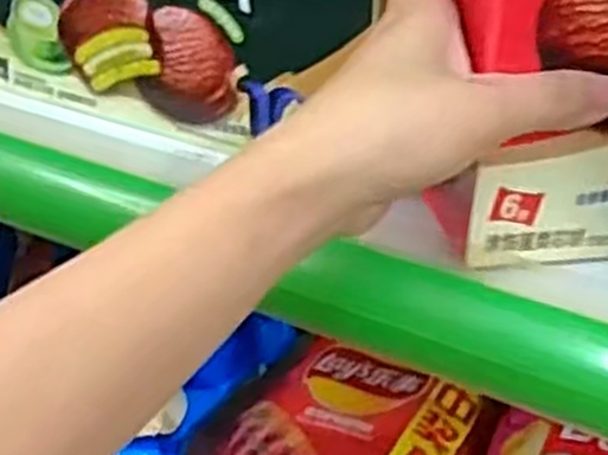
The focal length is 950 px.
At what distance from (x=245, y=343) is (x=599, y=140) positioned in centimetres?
33.3

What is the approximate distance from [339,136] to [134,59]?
0.178 metres

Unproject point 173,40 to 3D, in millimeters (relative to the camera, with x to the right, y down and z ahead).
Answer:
(-59, -85, 426)

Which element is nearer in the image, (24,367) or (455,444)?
(24,367)

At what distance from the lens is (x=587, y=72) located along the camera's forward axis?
324 millimetres

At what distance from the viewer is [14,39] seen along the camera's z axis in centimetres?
47.9

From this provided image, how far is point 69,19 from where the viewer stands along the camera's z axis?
0.452 m

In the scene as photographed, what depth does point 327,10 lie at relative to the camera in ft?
1.255

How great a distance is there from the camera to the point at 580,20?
1.057 ft

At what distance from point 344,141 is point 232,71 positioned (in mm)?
134

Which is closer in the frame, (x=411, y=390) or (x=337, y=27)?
(x=337, y=27)

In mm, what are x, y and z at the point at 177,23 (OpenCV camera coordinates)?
(-57, -92, 420)

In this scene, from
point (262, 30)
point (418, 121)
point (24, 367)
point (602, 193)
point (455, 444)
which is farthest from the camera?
point (455, 444)

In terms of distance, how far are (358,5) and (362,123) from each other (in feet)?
0.307

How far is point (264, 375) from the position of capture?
650 mm

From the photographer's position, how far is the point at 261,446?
0.557m

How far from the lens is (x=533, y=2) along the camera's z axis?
314 millimetres

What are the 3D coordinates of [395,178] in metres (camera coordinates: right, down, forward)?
(0.029, -0.016, 0.307)

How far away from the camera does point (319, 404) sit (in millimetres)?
574

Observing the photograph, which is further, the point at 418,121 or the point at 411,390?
the point at 411,390

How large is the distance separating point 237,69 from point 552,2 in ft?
0.494

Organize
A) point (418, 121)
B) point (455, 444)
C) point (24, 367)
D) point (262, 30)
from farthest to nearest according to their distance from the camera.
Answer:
point (455, 444) → point (262, 30) → point (418, 121) → point (24, 367)

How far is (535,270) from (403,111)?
93 mm
